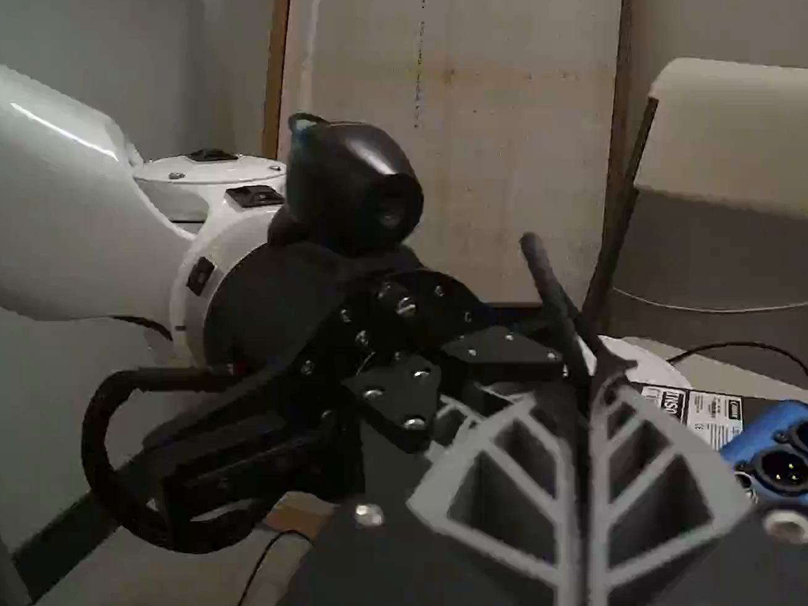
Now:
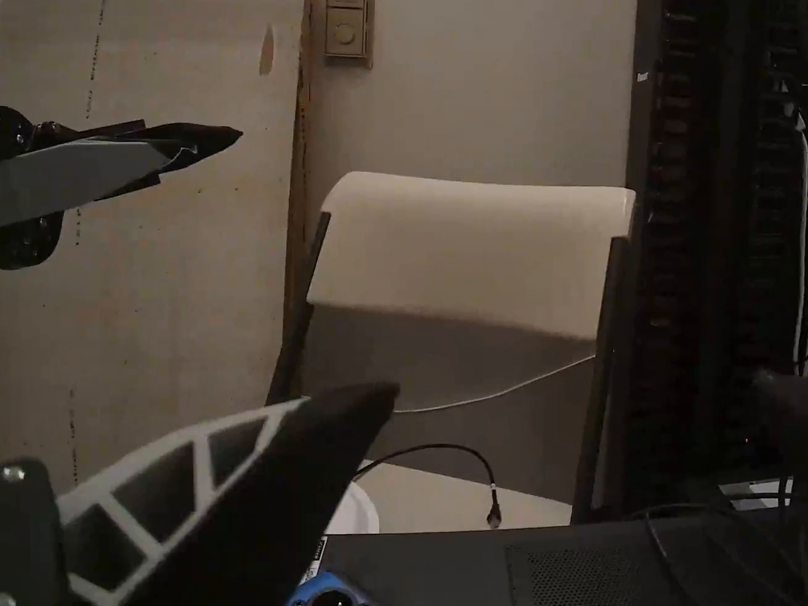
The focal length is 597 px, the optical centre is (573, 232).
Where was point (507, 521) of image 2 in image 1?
out of view
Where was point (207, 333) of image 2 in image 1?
[532, 215]
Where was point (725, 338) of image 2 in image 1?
out of view
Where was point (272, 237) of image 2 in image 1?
[597, 125]
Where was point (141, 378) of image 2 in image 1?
[469, 253]
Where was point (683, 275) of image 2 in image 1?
out of view
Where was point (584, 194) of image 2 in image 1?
out of view
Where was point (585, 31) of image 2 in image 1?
out of view
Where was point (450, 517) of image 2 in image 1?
hidden
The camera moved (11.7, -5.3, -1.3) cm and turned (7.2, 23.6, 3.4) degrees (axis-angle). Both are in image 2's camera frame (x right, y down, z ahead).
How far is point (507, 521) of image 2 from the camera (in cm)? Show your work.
In image 1: out of view, so can't triangulate
Estimated depth: about 74.5 cm
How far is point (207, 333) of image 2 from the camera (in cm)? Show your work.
In image 1: (532, 215)
Lens distortion: too large to triangulate
Estimated depth: about 89.1 cm
